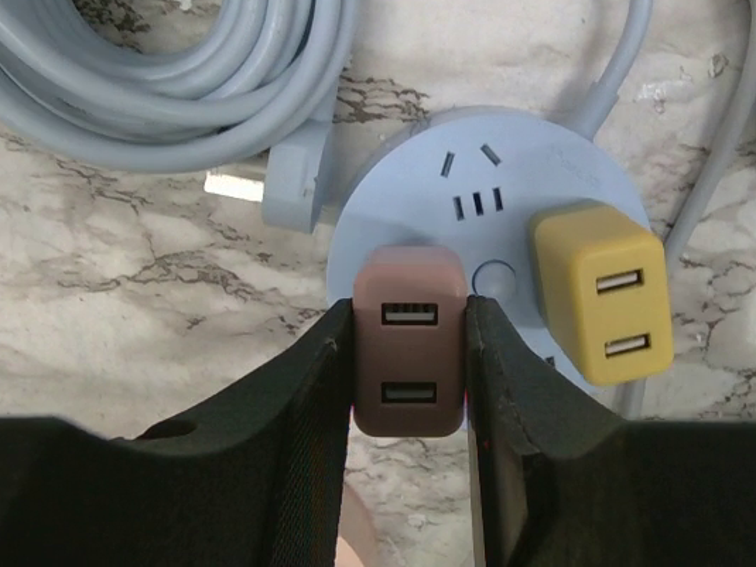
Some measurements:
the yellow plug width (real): 3.6 centimeters
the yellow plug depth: 15.3 centimeters
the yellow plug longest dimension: 5.1 centimeters
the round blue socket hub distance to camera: 18.9 centimeters
